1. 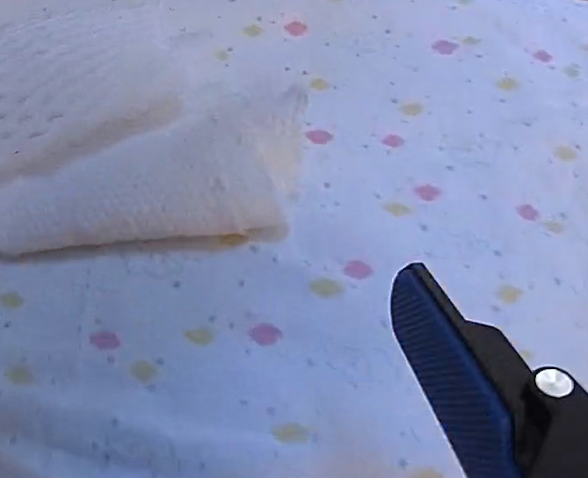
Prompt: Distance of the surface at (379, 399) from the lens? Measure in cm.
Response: 15.6cm or so.

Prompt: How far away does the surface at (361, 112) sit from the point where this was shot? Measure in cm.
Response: Depth: 21.7cm.

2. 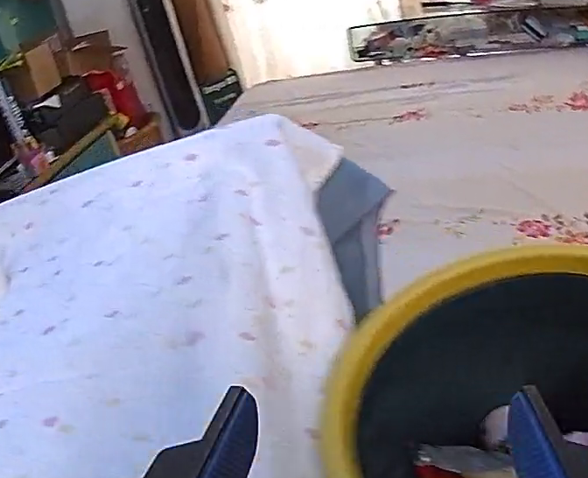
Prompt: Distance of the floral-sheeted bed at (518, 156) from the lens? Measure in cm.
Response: Around 135.3cm.

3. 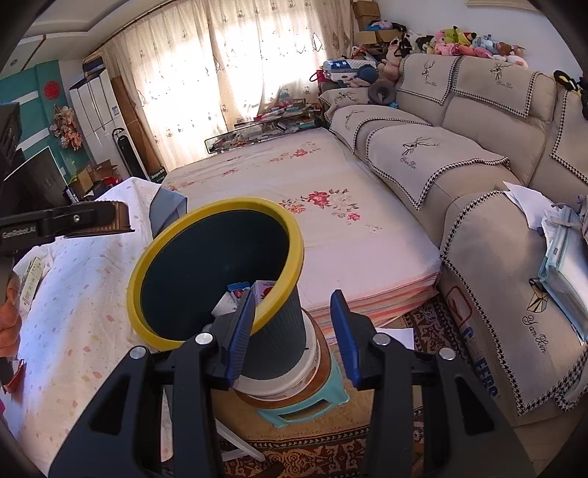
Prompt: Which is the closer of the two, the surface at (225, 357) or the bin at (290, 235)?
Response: The surface at (225, 357) is the nearer one.

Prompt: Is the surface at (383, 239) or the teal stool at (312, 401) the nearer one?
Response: The teal stool at (312, 401) is closer to the camera.

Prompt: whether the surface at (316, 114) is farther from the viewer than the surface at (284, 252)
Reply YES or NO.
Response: YES

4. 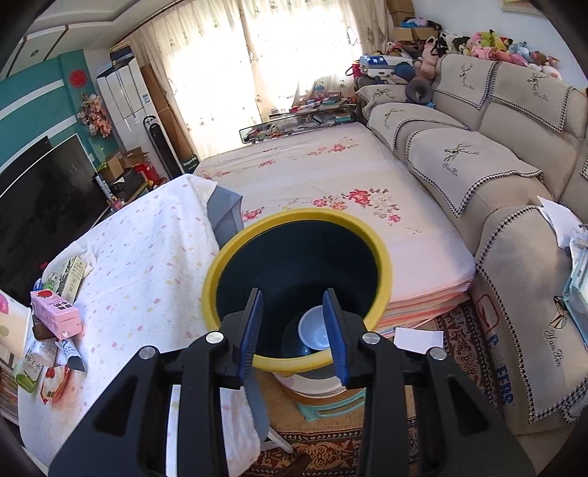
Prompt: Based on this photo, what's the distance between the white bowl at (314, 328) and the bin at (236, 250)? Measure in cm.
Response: Estimated: 18.5cm.

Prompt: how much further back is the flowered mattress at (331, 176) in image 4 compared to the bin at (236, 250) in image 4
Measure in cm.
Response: Roughly 101.4cm farther from the camera.

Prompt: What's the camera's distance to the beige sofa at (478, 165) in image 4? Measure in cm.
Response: Roughly 60.5cm.

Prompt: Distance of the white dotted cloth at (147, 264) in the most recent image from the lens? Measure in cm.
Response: That's 26.0cm.

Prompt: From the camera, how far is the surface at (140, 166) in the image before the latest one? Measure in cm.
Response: Roughly 198.0cm.

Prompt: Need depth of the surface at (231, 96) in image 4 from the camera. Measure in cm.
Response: That's 219.9cm.

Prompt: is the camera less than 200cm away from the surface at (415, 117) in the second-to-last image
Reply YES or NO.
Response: YES

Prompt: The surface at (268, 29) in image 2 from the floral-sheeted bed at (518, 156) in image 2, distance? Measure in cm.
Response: 181.0cm or so.

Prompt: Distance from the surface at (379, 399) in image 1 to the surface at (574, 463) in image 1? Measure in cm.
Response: Around 9.4cm.

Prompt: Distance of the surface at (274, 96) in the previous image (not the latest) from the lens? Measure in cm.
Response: 222.7cm.

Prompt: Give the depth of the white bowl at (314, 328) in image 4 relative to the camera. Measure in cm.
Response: It's roughly 35.9cm from the lens.

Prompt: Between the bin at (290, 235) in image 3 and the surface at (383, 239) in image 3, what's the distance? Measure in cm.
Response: They're about 69.7cm apart.

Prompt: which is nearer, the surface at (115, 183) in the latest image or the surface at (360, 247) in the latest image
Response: The surface at (360, 247) in the latest image is the nearer one.

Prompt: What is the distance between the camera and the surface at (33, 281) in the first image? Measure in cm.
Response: About 16.9cm.

